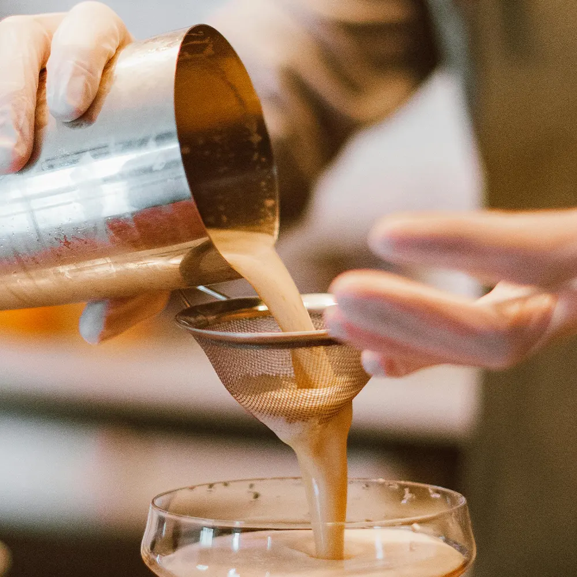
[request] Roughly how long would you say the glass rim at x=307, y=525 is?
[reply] Physically, the glass rim at x=307, y=525 is about 8.6 cm in length.
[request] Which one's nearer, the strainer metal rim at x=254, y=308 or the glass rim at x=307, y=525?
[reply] The nearer to the camera, of the strainer metal rim at x=254, y=308 and the glass rim at x=307, y=525, is the glass rim.
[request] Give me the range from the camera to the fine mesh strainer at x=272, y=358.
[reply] The distance between the camera and the fine mesh strainer at x=272, y=358 comes out to 33.9 cm.
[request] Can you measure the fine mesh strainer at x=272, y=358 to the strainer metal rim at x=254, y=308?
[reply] The estimated distance from the strainer metal rim at x=254, y=308 to the fine mesh strainer at x=272, y=358 is 4.8 cm.
